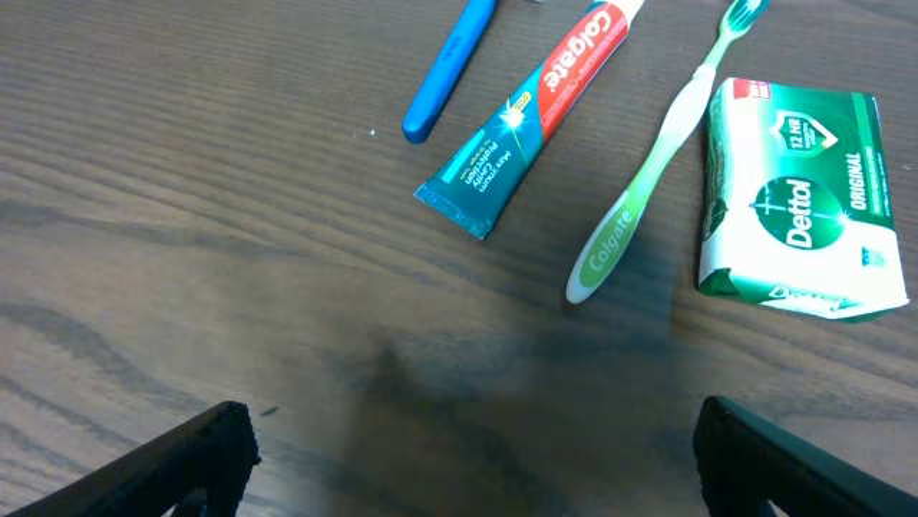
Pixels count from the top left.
How far must I translate sideways so my jaws align with the green Dettol soap packet near (798, 231)?
Right by 11.1 cm
Along the direction of approach, how far does the green Dettol soap packet near (798, 231) lie ahead of the tips?
6.9 cm
